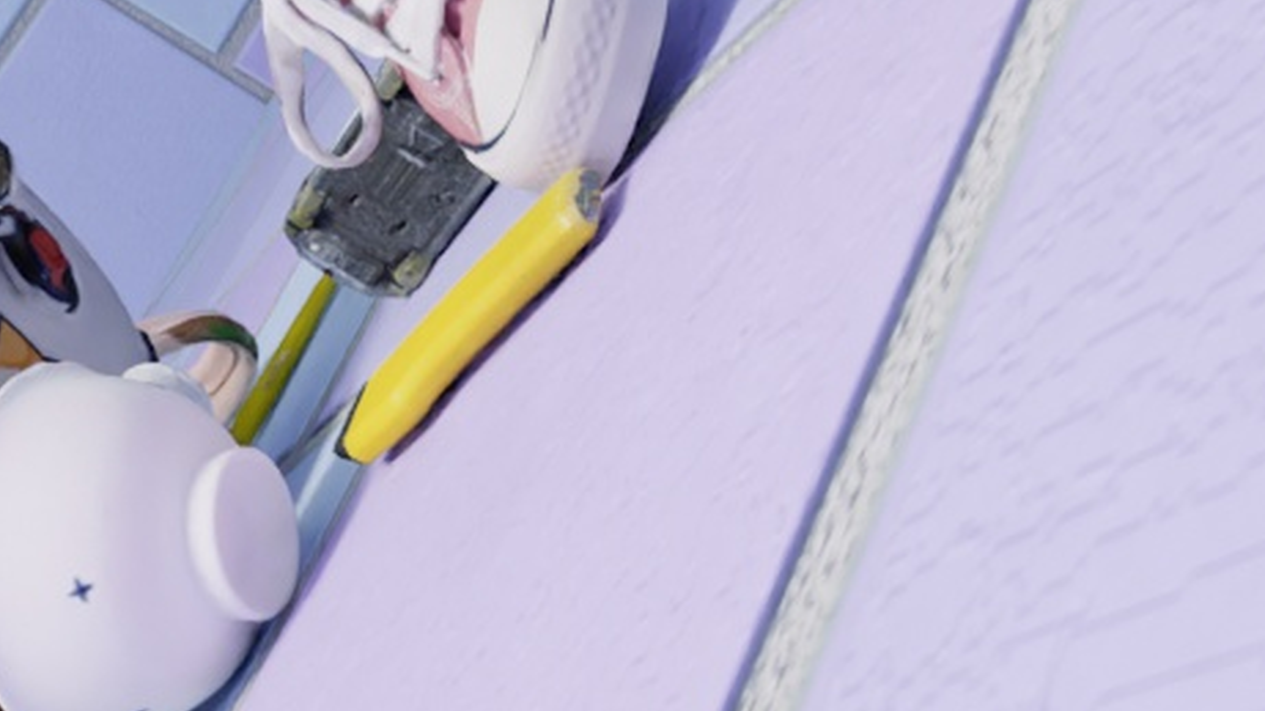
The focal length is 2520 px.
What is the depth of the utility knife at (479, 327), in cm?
67.0
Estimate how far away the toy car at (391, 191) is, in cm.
85.2
